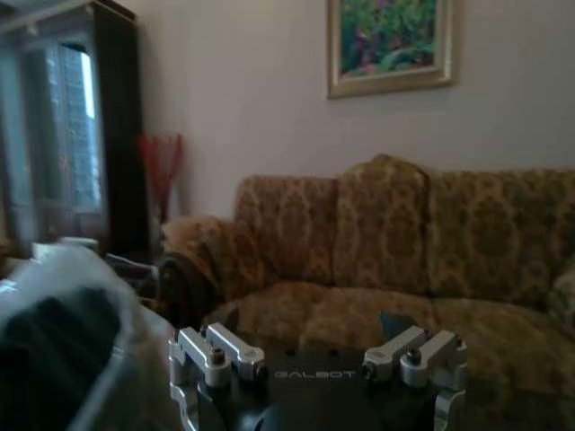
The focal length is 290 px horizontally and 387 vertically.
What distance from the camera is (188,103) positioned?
8.333ft

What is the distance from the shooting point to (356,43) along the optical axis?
198.6cm

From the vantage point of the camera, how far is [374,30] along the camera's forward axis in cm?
193.8

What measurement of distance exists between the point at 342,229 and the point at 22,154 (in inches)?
123.39

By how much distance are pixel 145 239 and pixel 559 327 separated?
2975 millimetres

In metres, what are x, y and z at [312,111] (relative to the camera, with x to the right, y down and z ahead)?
(0.166, -0.592, 2.152)

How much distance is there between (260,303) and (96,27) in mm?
2182

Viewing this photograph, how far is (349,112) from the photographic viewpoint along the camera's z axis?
205.7cm

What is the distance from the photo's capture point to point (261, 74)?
2266 mm

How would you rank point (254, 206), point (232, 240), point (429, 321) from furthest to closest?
point (254, 206)
point (232, 240)
point (429, 321)

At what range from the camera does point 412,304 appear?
147.6 centimetres

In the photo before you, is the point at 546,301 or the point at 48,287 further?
the point at 546,301

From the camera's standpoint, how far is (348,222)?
70.97 inches

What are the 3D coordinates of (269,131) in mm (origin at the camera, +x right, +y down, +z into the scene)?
(-154, -512, 2283)

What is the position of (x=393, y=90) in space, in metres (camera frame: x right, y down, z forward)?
(0.686, -0.640, 1.932)

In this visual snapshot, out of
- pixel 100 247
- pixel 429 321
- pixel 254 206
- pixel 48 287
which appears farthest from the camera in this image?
pixel 100 247

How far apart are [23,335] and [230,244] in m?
1.428

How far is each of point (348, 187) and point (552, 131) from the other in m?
1.166

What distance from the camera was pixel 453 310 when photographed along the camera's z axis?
1.404 m

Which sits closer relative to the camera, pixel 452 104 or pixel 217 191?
pixel 452 104

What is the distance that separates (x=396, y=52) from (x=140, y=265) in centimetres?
203.2

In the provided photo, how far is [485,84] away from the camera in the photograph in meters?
1.749

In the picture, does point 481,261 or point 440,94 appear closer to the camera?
point 481,261
